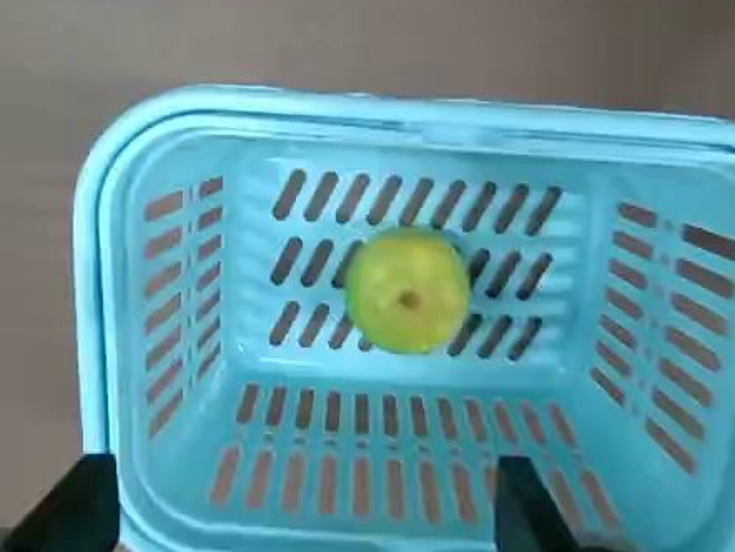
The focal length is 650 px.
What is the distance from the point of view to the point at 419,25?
16.47 inches

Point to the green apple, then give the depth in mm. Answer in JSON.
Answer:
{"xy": [409, 290], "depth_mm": 393}

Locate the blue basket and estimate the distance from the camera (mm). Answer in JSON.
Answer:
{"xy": [458, 110], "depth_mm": 263}

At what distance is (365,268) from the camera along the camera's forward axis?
0.398 meters

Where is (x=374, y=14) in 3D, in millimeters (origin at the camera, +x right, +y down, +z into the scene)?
(5, -171, 416)

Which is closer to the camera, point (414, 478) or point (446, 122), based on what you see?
point (446, 122)

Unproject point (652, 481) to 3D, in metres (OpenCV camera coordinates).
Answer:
(0.158, 0.114, 0.364)

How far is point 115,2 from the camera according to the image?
0.412m

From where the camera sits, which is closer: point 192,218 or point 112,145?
point 112,145

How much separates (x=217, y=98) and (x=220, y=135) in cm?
2.1

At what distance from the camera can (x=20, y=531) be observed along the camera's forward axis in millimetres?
109

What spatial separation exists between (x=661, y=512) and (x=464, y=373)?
0.166 m

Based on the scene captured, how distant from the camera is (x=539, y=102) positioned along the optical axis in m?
0.432

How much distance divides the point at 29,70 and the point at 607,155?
0.372 meters

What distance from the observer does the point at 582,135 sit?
0.265m

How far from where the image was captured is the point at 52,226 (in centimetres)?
44.9

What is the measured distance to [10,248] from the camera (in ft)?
1.486

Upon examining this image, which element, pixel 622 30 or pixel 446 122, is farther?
pixel 622 30

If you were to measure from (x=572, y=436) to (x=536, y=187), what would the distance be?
168mm
